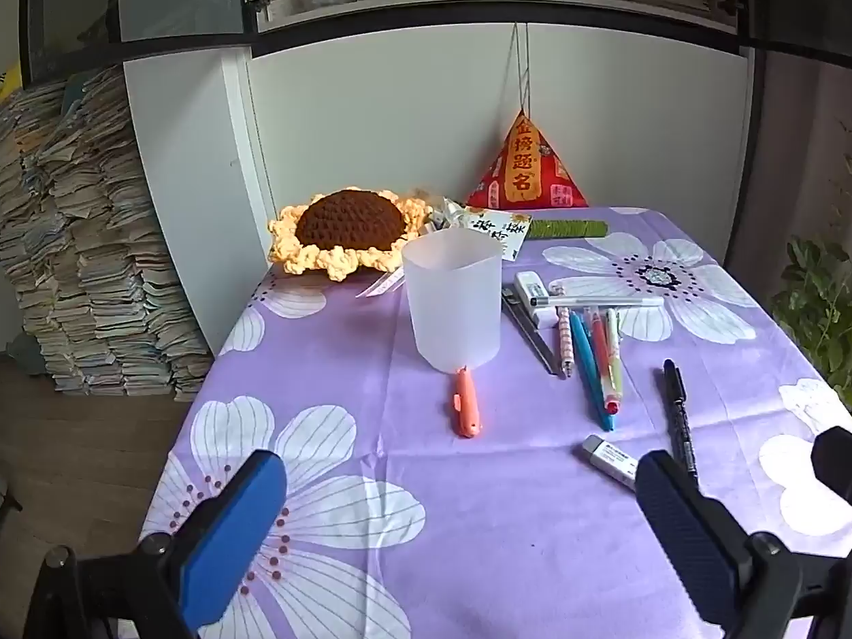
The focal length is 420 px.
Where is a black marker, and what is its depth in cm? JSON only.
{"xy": [673, 380], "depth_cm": 30.2}
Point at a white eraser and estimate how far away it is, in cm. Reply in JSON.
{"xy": [529, 285], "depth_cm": 40.7}
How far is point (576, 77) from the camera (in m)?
0.66
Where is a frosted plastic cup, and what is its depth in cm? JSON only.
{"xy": [461, 328], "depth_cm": 31.5}
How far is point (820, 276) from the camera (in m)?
0.47
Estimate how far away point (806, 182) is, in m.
0.63
